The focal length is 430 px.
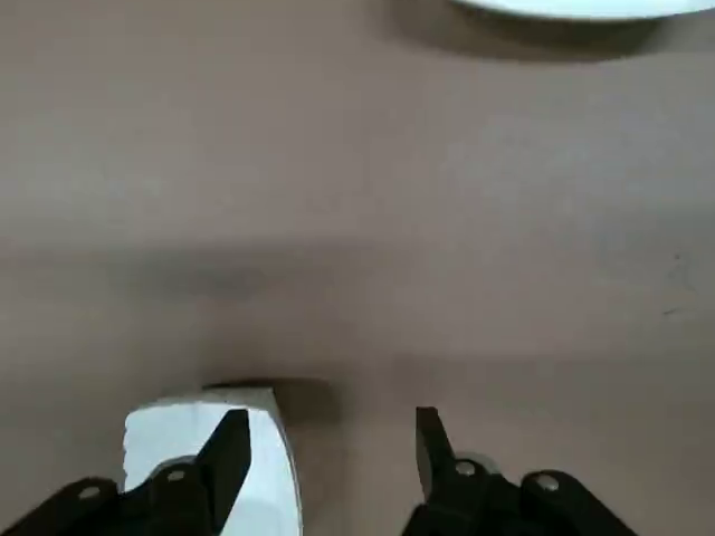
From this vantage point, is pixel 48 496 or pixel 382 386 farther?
pixel 48 496

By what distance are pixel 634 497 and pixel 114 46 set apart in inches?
14.78

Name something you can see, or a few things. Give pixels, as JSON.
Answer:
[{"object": "box", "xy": [191, 452]}]

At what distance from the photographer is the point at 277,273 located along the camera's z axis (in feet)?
0.783

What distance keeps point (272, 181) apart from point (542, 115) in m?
0.143

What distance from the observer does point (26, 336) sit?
0.842 feet

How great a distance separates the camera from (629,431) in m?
0.232

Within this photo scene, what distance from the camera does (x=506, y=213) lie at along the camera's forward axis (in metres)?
0.224

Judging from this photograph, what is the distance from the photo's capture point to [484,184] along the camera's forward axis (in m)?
0.223

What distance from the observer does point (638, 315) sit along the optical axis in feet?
0.736

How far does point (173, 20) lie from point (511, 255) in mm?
217

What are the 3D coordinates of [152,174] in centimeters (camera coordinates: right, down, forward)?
(-11.4, -5.3, 23.8)

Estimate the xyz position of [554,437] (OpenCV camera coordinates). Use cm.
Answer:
(10.7, 9.2, 23.6)

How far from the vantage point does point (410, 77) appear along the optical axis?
0.220m

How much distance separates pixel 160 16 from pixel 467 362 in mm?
248

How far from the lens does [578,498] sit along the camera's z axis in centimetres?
9.1

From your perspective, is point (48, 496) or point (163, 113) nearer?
point (163, 113)
